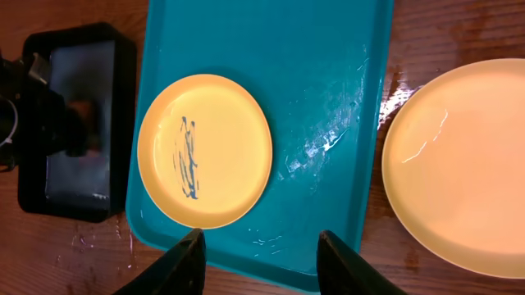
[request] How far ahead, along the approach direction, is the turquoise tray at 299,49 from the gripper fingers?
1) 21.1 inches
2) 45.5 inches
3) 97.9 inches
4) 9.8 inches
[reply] 4)
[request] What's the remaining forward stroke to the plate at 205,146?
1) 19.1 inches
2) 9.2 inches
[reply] 2)
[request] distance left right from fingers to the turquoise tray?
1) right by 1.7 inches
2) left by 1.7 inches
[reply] 1)
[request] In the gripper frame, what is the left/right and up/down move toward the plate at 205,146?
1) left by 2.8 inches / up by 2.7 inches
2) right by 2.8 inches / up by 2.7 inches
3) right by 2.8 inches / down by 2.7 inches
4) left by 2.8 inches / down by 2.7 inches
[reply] 4)
